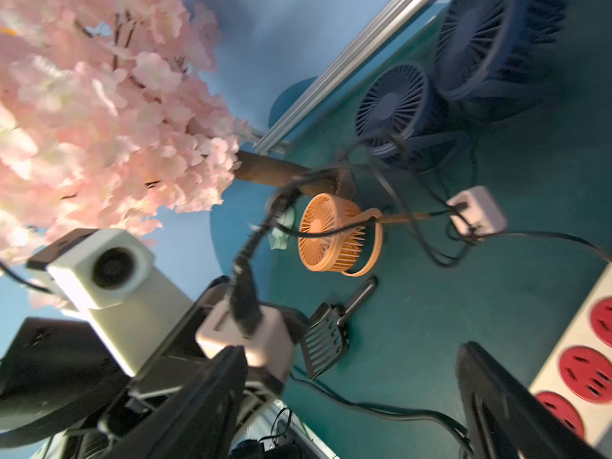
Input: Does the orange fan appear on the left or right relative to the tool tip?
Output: left
